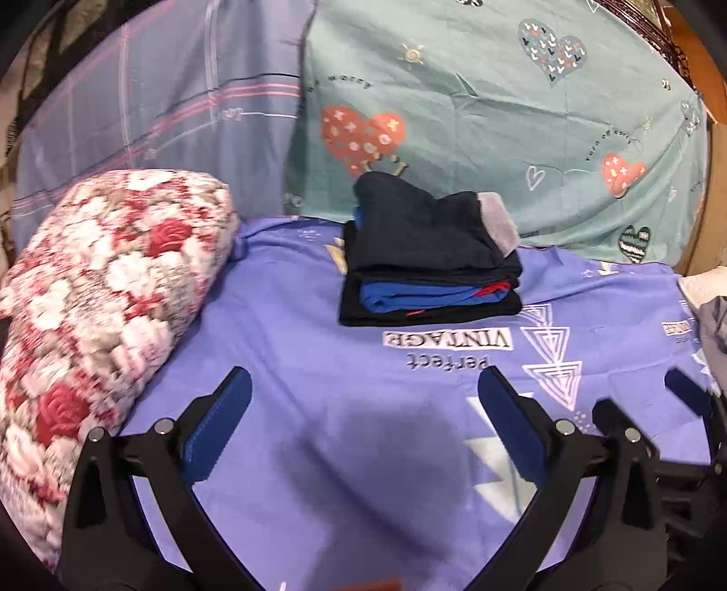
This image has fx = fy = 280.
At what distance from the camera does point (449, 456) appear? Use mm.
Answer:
Its depth is about 230mm.
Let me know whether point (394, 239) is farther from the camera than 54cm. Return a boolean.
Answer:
False
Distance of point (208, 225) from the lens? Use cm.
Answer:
It's 36.6cm away.
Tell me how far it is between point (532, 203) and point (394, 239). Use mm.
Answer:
roughly 358mm
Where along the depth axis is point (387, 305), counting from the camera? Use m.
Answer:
0.333m from the camera.
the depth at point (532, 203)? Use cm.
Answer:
Somewhere near 46.2cm.
